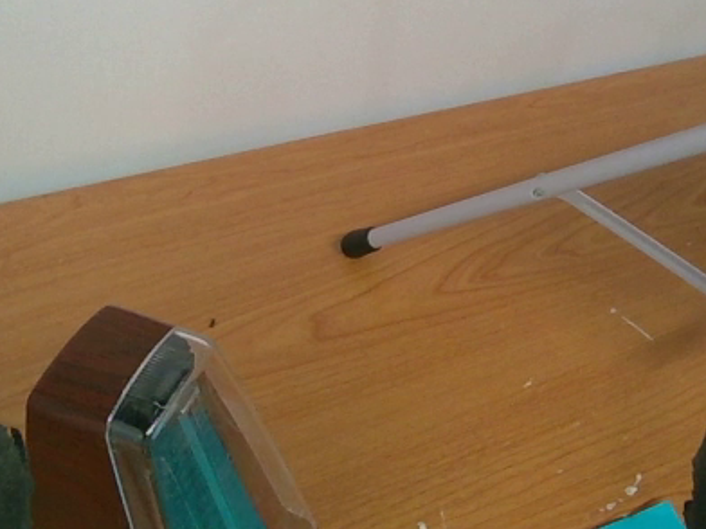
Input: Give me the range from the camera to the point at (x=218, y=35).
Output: 20.3 inches
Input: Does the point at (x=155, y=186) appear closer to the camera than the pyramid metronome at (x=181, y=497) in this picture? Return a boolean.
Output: false
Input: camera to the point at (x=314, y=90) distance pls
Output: 23.0 inches
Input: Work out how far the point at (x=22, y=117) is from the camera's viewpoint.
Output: 19.6 inches
